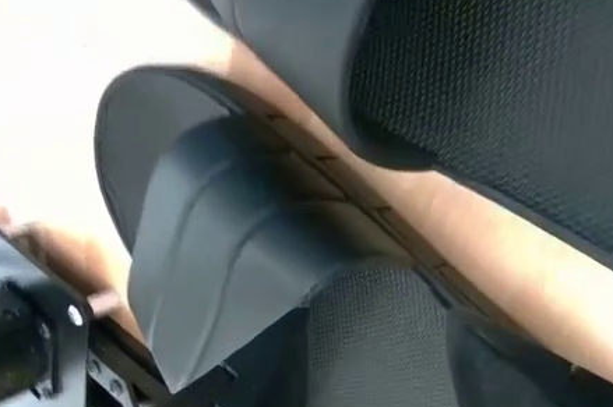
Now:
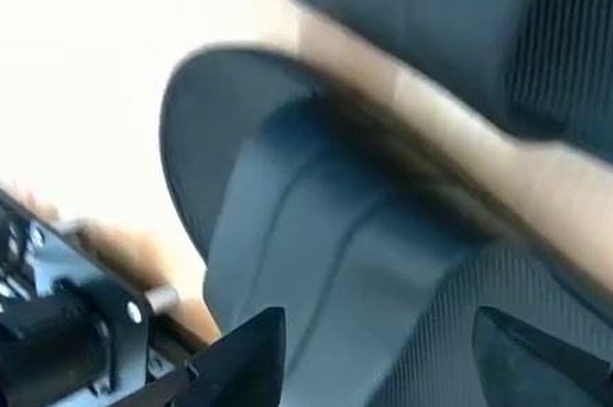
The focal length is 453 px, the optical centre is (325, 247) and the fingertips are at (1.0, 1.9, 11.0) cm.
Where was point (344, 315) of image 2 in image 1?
[239, 320]
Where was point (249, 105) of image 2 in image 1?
[174, 122]
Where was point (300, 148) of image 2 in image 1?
[207, 164]
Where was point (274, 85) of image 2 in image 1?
[195, 105]
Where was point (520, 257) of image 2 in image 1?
[401, 272]
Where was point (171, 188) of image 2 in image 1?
[106, 197]
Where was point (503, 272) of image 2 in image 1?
[383, 286]
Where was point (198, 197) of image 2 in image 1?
[130, 206]
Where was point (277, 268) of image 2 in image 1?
[181, 275]
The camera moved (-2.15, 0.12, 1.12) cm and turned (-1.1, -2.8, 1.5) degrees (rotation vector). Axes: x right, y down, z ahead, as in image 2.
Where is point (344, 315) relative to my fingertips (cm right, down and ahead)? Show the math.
Same point in image 1: (239, 320)
Lens distortion: small
Without the rotation = (239, 320) rotated by (1.1, 2.8, -1.5) degrees = (264, 312)
Shift in x = 264 - 344 = -80 px
Pixels from centre = 264 - 325 = -61 px
Depth = (focal length * move right - pixels from centre * move ahead) / shift = (453 * (-2.15) - (-61) * 1.12) / (-80) = (-973.95 - (-68.32)) / (-80) = -905.63 / (-80) = 11.3 cm
Right of the camera = (x - centre x) * depth / focal length = (344 - 325) * 11.3 / 453 = 0.5 cm
Down from the camera = (y - centre y) * depth / focal length = (315 - 247) * 11.3 / 453 = 1.7 cm
From the fingertips = (right, down, depth) - fingertips = (0.5, 1.7, 11.3) - (1.0, 1.9, 11.0) = (-0.5, -0.2, 0.3) cm
If I closed now, would that point be between the fingertips? yes
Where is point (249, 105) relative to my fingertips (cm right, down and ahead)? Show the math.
Same point in image 1: (174, 122)
Lens distortion: small
Without the rotation = (174, 122) rotated by (1.1, 2.8, -1.5) degrees = (194, 118)
Shift in x = 194 - 249 = -55 px
Pixels from centre = 194 - 325 = -131 px
Depth = (focal length * move right - pixels from centre * move ahead) / shift = (453 * (-2.15) - (-131) * 1.12) / (-55) = (-973.95 - (-146.72)) / (-55) = -827.23 / (-55) = 15.0 cm
Right of the camera = (x - centre x) * depth / focal length = (249 - 325) * 15.0 / 453 = -2.5 cm
Down from the camera = (y - centre y) * depth / focal length = (105 - 247) * 15.0 / 453 = -4.7 cm
From the fingertips = (right, down, depth) - fingertips = (-2.5, -4.7, 15.0) - (1.0, 1.9, 11.0) = (-3.5, -6.6, 4.0) cm
If I closed now, would that point be between the fingertips? no
